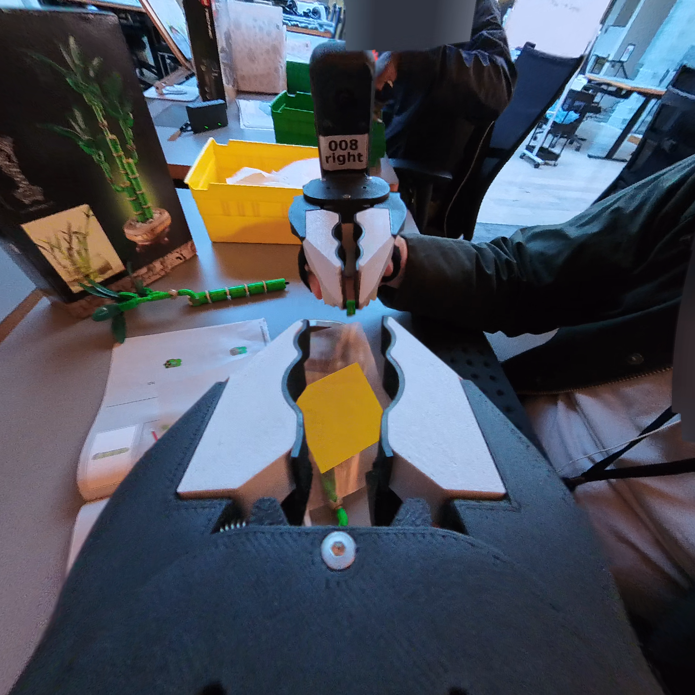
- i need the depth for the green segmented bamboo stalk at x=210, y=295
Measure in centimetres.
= 40.4
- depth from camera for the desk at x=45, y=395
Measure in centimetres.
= 30.1
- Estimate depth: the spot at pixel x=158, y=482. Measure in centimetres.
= 6.5
